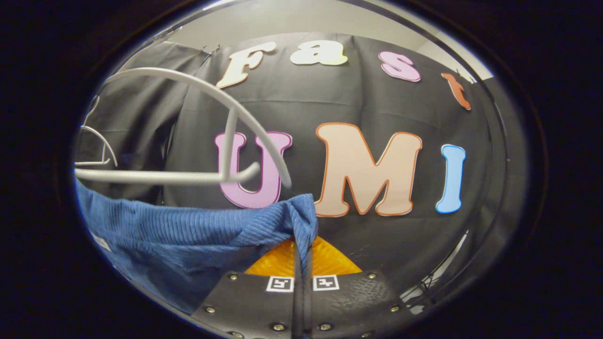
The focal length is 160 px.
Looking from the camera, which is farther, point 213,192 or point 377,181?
point 213,192

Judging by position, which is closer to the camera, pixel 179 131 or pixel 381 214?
pixel 381 214

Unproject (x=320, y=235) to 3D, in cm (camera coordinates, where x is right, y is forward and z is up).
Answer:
(6.0, 45.0, -23.1)

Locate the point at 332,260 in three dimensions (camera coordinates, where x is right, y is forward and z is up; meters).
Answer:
(0.021, 0.087, -0.069)

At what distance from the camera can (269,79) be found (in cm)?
45.6

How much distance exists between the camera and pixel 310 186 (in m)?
0.438

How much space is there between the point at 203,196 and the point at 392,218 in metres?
0.700

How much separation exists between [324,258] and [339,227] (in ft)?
1.266

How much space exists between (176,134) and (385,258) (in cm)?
110.4

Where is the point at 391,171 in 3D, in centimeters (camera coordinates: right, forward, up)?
(26.9, 39.9, 0.5)

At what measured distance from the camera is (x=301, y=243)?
0.349 feet

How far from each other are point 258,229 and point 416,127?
0.548 m

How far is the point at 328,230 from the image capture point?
1.461 ft

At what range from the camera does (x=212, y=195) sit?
0.493 m

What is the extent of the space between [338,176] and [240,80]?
57.9cm

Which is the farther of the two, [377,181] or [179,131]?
[179,131]

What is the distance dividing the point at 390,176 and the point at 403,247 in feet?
1.088

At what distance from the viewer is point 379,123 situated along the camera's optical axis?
1.321ft

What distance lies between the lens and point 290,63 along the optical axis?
17.77 inches

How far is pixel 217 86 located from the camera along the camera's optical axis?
0.493 meters

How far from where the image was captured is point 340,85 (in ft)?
1.388
